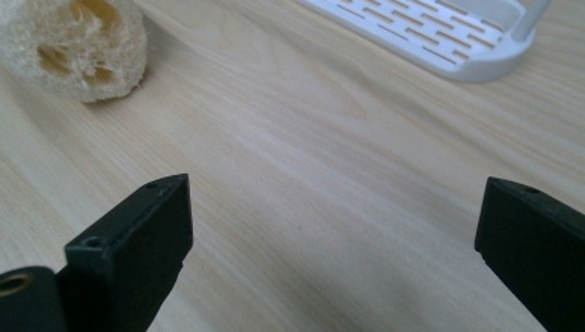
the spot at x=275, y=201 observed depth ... 6 in
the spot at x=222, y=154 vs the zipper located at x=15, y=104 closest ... no zipper in view
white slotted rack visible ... true
